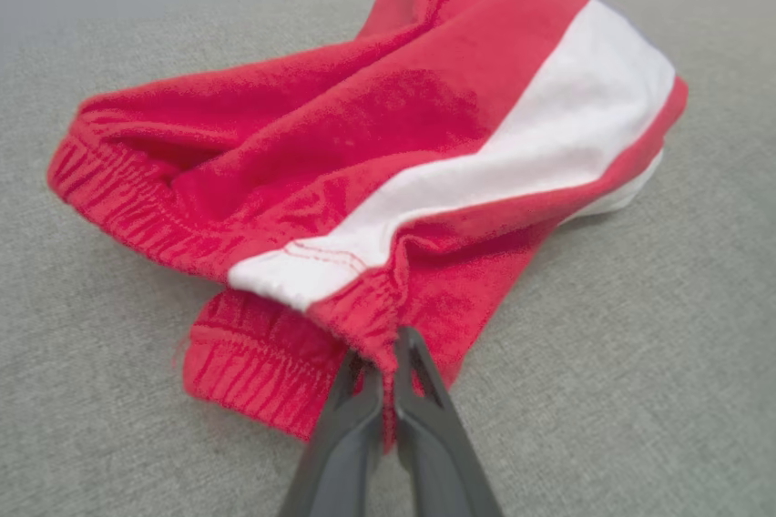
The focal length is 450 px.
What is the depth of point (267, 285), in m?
0.098
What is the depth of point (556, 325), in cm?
15.5
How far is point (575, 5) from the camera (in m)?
0.139
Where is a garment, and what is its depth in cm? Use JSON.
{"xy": [350, 177], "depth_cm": 11.7}
